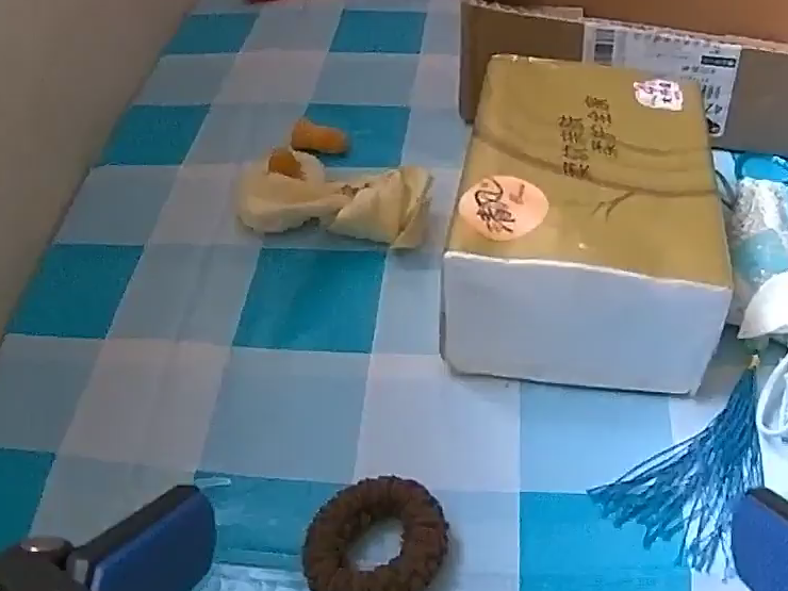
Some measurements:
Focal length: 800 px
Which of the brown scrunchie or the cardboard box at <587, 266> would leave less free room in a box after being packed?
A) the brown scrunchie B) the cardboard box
B) the cardboard box
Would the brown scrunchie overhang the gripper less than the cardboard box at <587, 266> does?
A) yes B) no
A) yes
